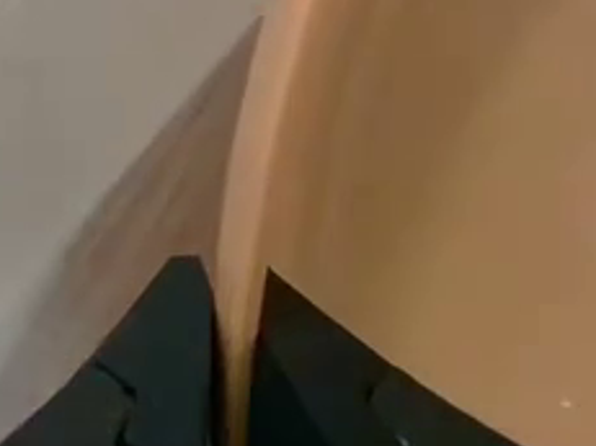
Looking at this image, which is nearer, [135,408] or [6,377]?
[135,408]

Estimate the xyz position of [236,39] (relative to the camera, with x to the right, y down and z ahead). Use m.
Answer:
(-0.010, -0.029, 0.130)

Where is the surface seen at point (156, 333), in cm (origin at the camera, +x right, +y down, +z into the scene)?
(-1.4, 1.1, 8.0)

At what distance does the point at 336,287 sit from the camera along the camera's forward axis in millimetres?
125

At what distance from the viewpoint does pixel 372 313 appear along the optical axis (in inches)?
5.12

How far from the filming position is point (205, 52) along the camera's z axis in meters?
0.128

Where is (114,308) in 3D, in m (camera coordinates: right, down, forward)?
(-0.030, 0.014, 0.134)

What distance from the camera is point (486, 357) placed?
0.143 metres

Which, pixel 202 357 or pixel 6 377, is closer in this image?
pixel 202 357

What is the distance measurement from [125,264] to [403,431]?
0.250 feet

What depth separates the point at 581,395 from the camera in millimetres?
153

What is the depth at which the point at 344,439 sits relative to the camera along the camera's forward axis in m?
0.065

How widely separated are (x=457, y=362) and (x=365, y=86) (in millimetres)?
48

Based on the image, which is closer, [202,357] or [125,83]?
[202,357]

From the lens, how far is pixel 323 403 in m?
0.070

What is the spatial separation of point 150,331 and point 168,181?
5.4 centimetres

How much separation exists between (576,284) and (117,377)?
9.8 cm

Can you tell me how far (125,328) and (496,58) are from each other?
0.079 m

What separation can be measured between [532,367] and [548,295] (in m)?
0.012

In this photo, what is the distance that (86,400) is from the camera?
0.219 feet

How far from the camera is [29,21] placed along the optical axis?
0.116m
